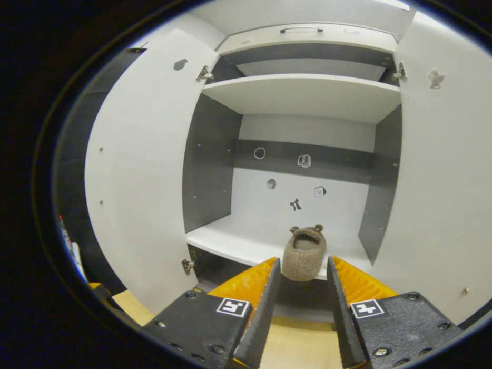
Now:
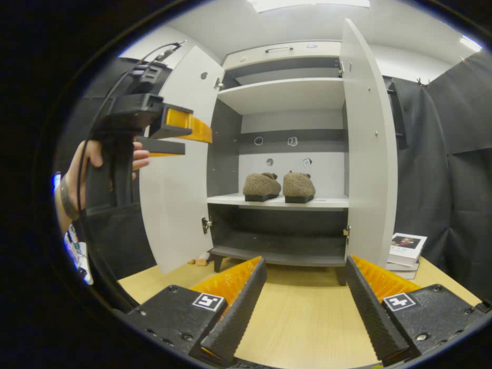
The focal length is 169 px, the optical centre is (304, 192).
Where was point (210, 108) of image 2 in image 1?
[189, 109]
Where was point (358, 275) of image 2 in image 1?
on the gripper
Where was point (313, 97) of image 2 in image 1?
[343, 105]
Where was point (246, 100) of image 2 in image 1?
[249, 96]
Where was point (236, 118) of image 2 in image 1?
[232, 118]
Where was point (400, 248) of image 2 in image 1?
hidden
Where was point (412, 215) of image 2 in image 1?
hidden
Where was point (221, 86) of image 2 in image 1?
[209, 78]
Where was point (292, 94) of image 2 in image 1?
[312, 97]
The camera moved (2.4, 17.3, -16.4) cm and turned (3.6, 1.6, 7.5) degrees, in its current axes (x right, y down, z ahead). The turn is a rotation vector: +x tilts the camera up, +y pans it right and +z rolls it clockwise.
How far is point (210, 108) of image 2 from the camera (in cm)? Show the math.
Match in image 1: (189, 109)
Lens distortion: too large to triangulate
Depth by eye ≈ 45.5 cm
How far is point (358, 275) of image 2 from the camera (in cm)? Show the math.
Match in image 1: it moves with the camera, so can't triangulate
Depth by eye ≈ 10.8 cm
